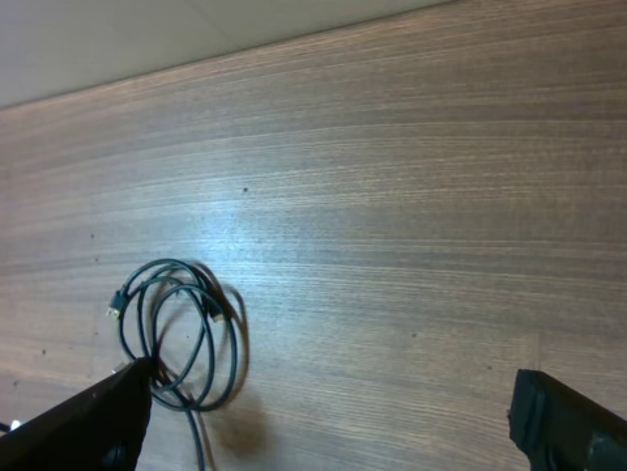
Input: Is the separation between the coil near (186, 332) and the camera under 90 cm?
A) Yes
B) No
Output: A
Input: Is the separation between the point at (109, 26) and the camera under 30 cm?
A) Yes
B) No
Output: B
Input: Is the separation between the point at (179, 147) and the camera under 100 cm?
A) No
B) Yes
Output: B
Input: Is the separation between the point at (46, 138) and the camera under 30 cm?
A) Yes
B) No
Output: B
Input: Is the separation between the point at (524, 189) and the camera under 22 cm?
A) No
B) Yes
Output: A
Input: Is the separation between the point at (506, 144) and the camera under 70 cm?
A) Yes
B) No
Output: A
